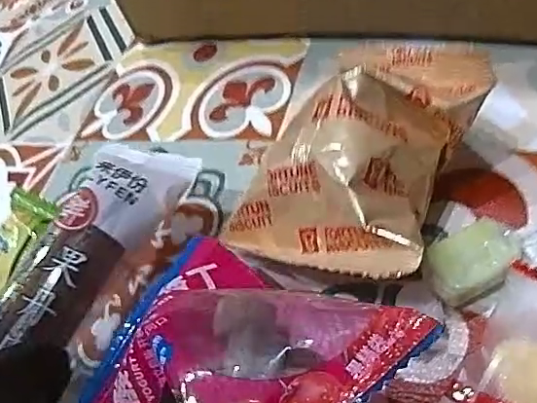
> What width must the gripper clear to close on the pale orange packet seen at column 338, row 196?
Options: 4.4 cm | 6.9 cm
4.4 cm
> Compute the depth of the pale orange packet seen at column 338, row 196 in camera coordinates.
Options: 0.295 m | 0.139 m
0.139 m
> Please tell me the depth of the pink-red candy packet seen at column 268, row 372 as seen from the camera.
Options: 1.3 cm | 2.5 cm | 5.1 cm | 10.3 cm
10.3 cm
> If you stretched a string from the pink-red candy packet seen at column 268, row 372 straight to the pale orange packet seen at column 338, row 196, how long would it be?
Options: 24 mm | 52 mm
52 mm
